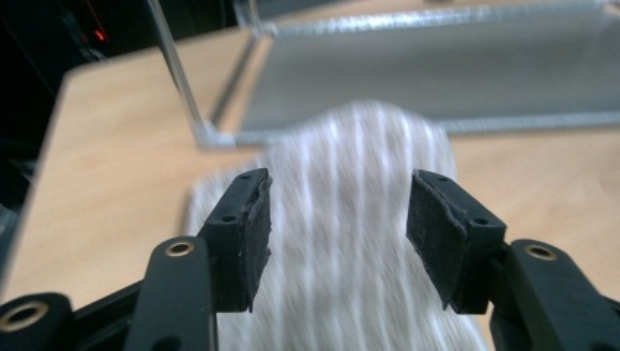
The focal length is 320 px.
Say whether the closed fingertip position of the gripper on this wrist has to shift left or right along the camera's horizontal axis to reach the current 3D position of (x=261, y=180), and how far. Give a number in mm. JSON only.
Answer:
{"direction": "left", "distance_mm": 24}

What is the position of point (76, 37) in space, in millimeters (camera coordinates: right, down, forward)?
(-1066, -634, 1435)

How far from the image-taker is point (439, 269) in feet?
0.265

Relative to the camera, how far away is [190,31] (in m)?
1.432

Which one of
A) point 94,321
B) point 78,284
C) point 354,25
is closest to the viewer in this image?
point 94,321

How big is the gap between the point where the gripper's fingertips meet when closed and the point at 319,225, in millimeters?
49

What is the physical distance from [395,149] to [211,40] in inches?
15.80

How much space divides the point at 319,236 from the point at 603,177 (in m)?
0.200

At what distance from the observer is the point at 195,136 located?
0.945 feet

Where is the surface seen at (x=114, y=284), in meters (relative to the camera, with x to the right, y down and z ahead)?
(-0.118, 0.065, 0.190)

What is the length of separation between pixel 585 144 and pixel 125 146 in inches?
15.02

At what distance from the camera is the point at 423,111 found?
0.936 feet

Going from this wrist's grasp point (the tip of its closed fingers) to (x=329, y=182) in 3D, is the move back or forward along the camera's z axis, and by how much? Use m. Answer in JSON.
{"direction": "forward", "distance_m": 0.048}

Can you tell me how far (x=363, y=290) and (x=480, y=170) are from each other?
133mm

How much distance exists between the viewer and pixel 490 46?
0.364 meters

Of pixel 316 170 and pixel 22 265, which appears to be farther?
pixel 22 265

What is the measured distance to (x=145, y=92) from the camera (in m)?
0.367

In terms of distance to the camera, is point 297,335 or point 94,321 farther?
point 297,335

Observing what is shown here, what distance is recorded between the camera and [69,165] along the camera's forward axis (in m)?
0.280

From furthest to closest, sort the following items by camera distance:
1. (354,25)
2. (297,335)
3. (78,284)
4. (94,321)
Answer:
1. (354,25)
2. (78,284)
3. (297,335)
4. (94,321)

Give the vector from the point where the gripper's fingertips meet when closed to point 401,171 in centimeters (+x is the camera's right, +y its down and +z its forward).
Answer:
(3.8, -1.0, 5.1)

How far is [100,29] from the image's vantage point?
61.46 inches

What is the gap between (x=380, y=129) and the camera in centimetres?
17.3

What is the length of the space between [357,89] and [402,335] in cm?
23.7

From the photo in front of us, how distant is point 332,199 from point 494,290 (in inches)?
3.84

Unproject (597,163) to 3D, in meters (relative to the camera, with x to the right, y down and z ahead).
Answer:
(0.200, -0.009, 0.220)

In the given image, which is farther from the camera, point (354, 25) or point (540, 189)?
point (354, 25)
